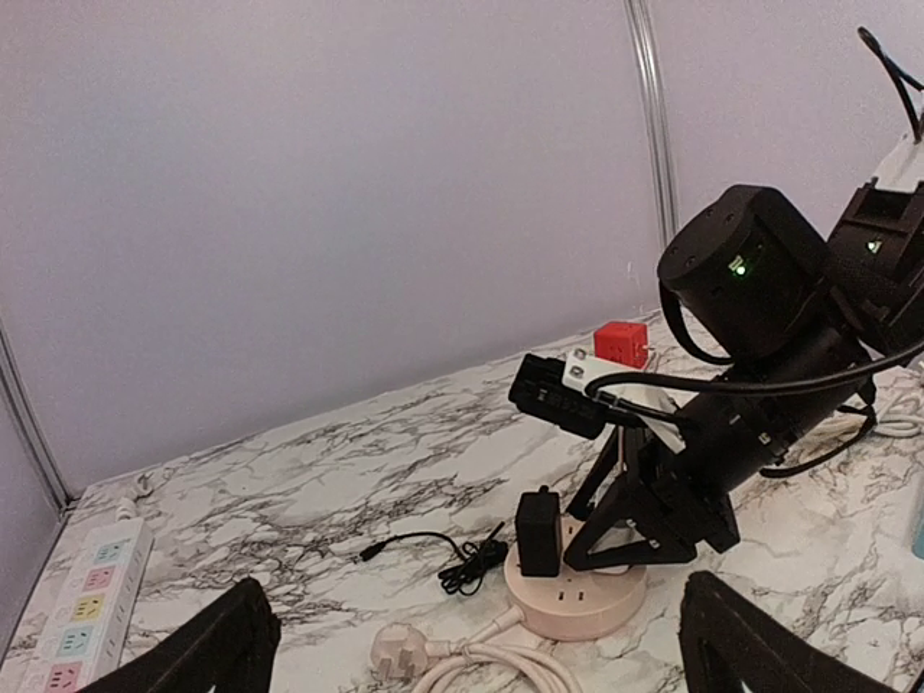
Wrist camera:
Explaining to a person looking back at the camera: is the black adapter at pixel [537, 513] on their left or right relative to the long white power strip?
1. right 2. left
2
If the image is given a quarter turn clockwise, would the long white power strip end up below or above the black adapter?
1. above 2. below
1
